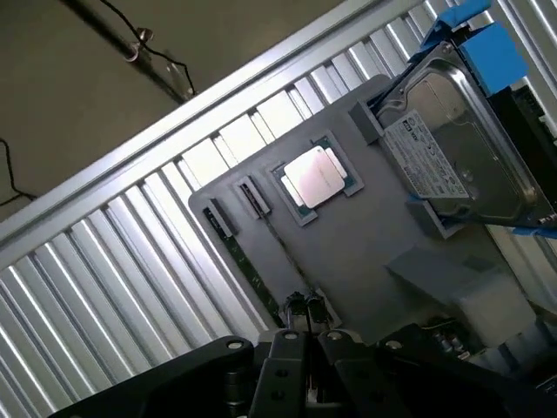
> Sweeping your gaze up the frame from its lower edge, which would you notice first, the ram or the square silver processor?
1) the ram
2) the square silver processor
1
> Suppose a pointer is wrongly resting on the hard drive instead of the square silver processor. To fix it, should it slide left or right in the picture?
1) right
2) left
2
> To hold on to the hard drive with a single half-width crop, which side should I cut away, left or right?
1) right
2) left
2
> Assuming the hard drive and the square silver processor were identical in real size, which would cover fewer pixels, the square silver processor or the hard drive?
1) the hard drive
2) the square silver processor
2
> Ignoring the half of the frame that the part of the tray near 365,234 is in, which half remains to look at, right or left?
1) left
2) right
1
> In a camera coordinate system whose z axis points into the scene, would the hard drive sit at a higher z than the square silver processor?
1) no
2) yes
1
